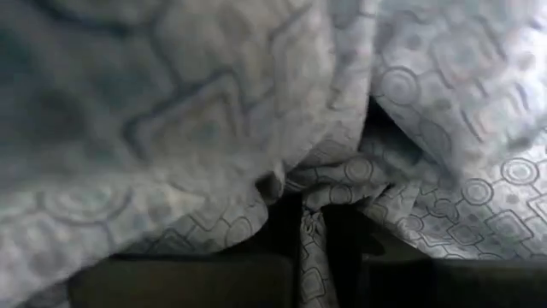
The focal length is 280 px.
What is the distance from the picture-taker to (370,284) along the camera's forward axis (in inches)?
2.07

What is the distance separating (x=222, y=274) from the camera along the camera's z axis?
3.6 cm

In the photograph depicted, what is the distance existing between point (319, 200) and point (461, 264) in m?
0.06

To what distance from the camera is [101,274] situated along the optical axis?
0.117ft

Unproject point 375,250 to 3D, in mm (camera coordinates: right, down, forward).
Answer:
(22, 20, 60)

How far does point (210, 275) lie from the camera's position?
0.04 metres

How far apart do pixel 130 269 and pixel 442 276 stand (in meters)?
0.04

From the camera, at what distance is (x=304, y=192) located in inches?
3.69

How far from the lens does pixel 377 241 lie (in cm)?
6.5

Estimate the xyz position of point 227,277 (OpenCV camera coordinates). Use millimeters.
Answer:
(-6, 16, 36)

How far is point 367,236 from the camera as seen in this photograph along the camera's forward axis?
6.7 cm

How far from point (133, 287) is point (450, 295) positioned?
41 mm

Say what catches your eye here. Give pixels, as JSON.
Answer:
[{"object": "pale blue garment", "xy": [314, 249]}]

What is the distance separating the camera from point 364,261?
0.06m
